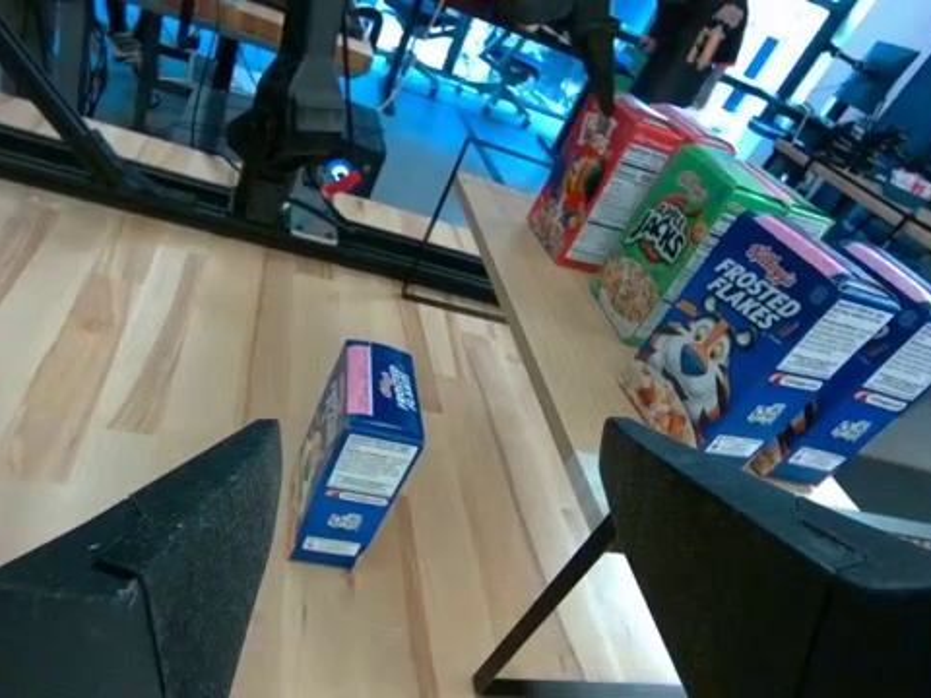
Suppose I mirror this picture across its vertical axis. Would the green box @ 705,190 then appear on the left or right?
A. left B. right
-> A
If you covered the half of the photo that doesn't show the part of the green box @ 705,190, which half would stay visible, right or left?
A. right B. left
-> A
